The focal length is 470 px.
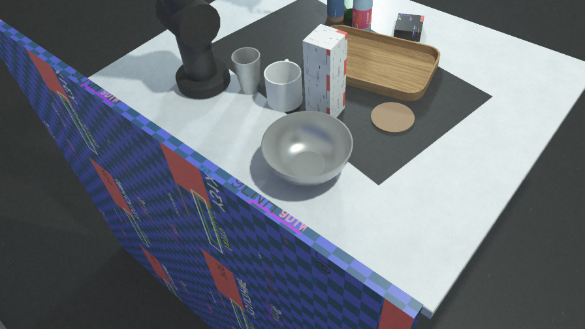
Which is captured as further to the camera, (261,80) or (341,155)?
(261,80)

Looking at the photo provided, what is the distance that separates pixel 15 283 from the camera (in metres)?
1.625

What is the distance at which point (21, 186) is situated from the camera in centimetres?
191.1

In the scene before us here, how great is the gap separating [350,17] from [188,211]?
815mm

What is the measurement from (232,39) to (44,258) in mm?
1056

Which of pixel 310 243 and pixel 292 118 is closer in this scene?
pixel 310 243

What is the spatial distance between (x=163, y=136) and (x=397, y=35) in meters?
0.806

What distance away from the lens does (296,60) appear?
1.247 meters

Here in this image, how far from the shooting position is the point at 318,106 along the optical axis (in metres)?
1.061

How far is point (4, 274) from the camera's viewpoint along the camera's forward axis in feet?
5.415

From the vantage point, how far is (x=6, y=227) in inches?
70.15

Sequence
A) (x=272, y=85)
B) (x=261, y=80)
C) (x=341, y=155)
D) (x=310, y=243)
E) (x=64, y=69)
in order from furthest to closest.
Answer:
(x=261, y=80)
(x=272, y=85)
(x=341, y=155)
(x=64, y=69)
(x=310, y=243)

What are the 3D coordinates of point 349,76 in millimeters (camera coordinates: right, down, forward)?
(140, -217, 1152)

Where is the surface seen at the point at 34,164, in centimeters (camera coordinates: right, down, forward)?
(-108.6, 0.1, 198.5)

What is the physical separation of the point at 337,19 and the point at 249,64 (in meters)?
0.389

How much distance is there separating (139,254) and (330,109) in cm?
86.9

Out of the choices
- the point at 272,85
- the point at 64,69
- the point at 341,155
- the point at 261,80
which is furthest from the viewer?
the point at 261,80

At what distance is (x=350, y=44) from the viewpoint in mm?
1275

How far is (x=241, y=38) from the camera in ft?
4.348

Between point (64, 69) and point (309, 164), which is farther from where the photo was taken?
point (309, 164)

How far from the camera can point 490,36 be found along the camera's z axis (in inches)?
49.90

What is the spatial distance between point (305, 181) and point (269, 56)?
492mm

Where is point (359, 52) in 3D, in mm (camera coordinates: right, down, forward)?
(177, -297, 1249)
